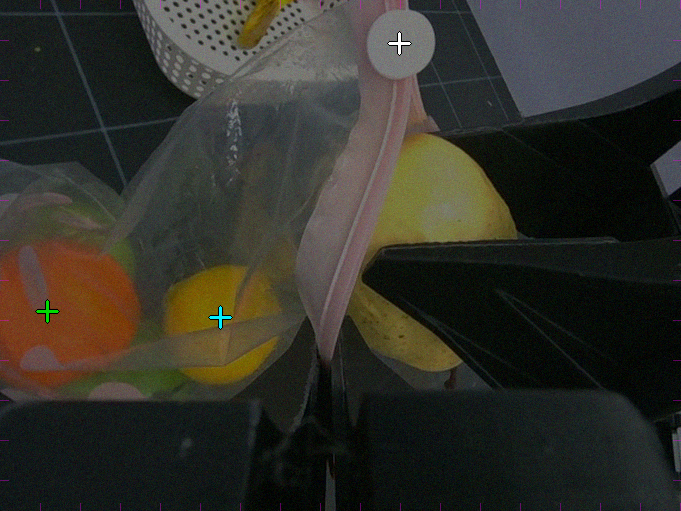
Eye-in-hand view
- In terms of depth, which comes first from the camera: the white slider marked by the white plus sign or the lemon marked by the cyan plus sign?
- The white slider is closer.
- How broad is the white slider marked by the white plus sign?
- Probably around 1.6 cm.
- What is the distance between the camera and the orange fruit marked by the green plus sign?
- About 26.4 cm.
